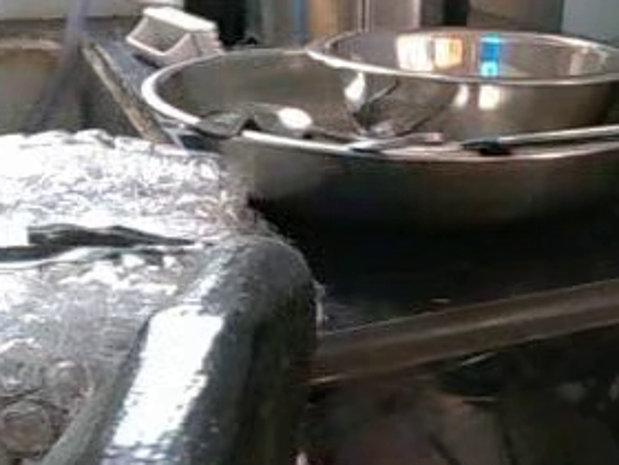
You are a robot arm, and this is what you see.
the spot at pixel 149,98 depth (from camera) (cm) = 28.4
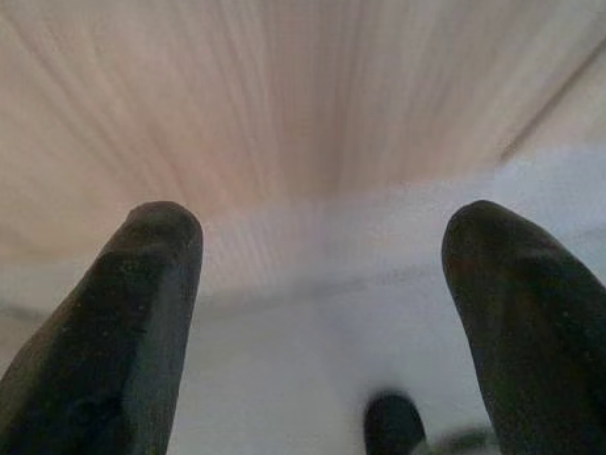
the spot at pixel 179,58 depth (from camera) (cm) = 20.2
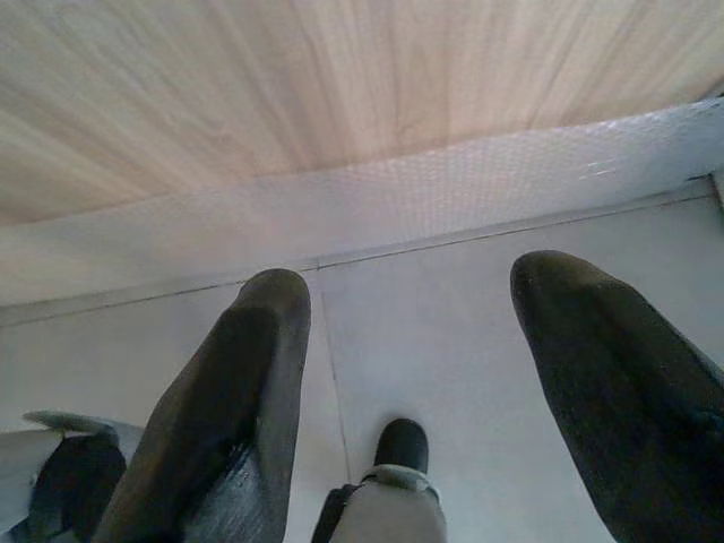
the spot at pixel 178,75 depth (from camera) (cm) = 26.1
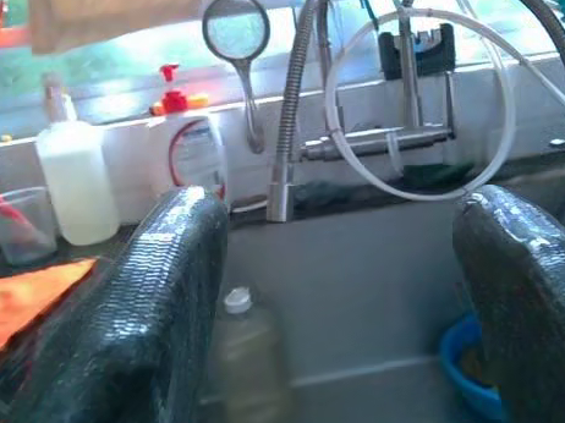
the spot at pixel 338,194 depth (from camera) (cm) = 57.4
